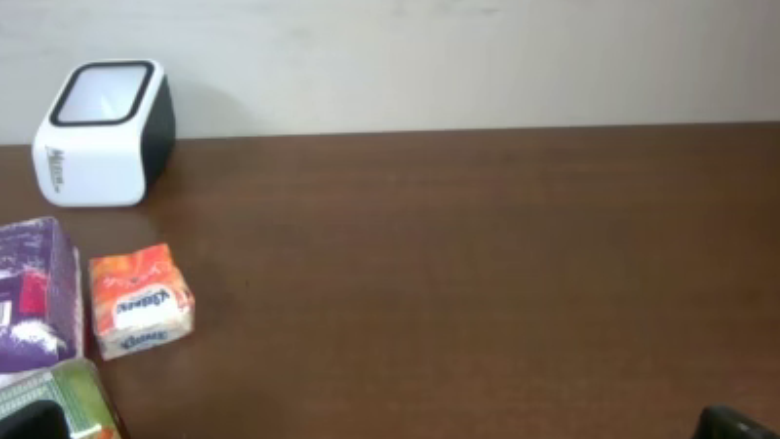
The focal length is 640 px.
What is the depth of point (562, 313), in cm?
37.8
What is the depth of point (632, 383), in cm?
32.6
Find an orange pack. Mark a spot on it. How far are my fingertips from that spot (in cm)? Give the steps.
Where the fingertips would meet: at (375, 437), depth ~ 9.5 cm
Orange pack: at (141, 293), depth ~ 37.1 cm
Forward = object depth - fingertip depth = 37.1 - 9.5 = 27.6 cm
Right of the fingertips ~ -13.8 cm
Down from the fingertips ~ 1.7 cm
Total distance = sqrt(forward**2 + right**2 + down**2) = sqrt(27.6**2 + (-13.8)**2 + 1.7**2) = 30.9 cm
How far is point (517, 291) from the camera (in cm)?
39.8
